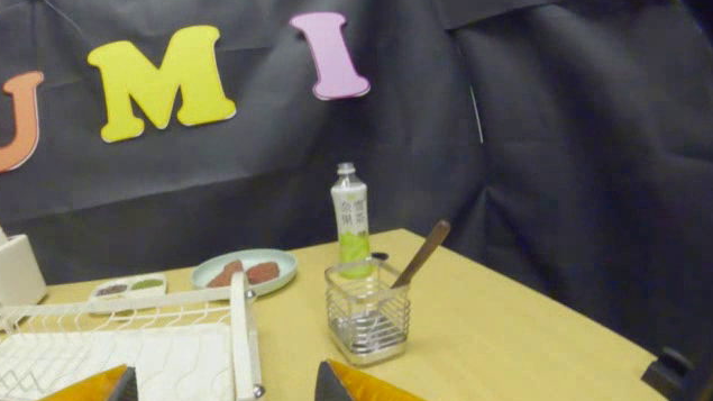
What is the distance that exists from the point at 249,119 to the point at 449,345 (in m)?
0.72

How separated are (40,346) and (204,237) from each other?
50.7 centimetres

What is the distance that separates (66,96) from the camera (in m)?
0.64

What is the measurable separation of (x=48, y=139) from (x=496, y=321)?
3.313 feet

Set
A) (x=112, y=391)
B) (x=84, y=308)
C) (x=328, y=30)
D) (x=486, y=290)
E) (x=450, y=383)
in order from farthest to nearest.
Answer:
1. (x=328, y=30)
2. (x=486, y=290)
3. (x=84, y=308)
4. (x=450, y=383)
5. (x=112, y=391)

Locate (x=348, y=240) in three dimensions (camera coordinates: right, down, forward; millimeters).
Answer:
(-12, 78, 620)

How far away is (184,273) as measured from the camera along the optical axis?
693 millimetres

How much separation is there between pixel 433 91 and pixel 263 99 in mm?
509

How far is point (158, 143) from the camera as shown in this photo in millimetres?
754

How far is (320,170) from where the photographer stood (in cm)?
92.3

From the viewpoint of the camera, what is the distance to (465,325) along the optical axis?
436mm

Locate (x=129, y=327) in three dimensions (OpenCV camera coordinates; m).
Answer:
(-0.331, 0.224, 0.436)

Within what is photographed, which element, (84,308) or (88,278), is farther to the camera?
(88,278)

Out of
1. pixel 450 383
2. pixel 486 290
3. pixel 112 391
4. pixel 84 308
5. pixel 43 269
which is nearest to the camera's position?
pixel 112 391

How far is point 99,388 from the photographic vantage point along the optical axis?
0.09 m

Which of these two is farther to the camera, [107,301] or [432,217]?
[432,217]

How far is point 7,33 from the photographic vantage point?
52.6 cm

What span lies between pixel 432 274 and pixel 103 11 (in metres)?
1.05

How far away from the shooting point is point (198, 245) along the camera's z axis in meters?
0.81

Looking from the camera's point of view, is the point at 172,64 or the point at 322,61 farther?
the point at 322,61

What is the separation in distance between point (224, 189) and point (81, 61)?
54.4 cm

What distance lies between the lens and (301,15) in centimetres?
87.7

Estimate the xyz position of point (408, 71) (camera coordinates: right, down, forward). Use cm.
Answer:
(18.0, -42.6, 100.1)
